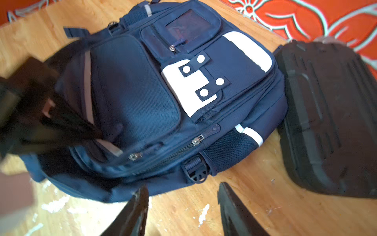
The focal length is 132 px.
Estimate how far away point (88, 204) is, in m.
0.22
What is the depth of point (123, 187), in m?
0.18
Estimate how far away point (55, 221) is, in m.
0.21
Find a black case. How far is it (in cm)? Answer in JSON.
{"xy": [326, 122], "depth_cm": 18.9}
